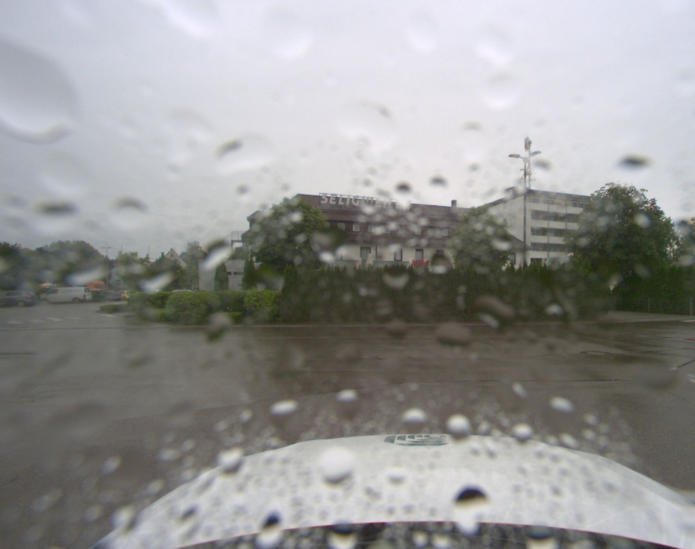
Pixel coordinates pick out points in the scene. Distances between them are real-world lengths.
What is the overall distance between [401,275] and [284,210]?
29.4 feet

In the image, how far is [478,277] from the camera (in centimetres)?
1895

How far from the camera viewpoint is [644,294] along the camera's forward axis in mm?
21276

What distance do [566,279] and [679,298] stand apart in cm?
784

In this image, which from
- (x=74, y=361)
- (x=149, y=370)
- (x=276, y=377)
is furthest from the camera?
(x=74, y=361)

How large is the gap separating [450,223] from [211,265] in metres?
27.4

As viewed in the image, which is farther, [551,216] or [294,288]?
[551,216]

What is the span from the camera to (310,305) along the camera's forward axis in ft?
66.2

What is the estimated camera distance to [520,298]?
1865 cm

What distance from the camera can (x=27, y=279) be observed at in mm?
49170

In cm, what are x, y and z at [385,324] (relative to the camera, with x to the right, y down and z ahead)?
(200, 249, 1907)

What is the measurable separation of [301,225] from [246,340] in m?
11.9

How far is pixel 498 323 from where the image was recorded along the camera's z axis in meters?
17.6

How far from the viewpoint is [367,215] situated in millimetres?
45162

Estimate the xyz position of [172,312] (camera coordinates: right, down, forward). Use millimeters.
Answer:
(-8737, 1986, 21246)

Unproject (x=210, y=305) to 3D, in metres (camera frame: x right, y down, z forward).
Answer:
(-7.00, 1.63, 21.49)

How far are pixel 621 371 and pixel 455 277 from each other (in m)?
12.7

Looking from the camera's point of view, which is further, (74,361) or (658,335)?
(658,335)

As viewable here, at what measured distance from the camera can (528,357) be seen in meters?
8.46

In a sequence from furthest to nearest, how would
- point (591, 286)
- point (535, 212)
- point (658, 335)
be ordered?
point (535, 212)
point (591, 286)
point (658, 335)

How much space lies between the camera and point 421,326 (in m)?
19.3

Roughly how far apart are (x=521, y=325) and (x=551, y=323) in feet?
5.65

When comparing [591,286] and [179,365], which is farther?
[591,286]
